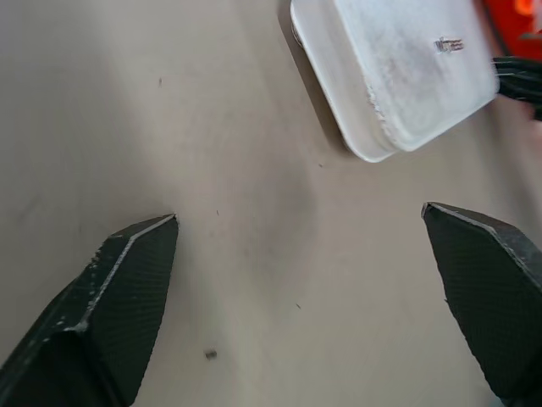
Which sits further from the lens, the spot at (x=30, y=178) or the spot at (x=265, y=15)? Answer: the spot at (x=265, y=15)
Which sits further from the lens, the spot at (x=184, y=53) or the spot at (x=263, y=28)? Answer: the spot at (x=263, y=28)
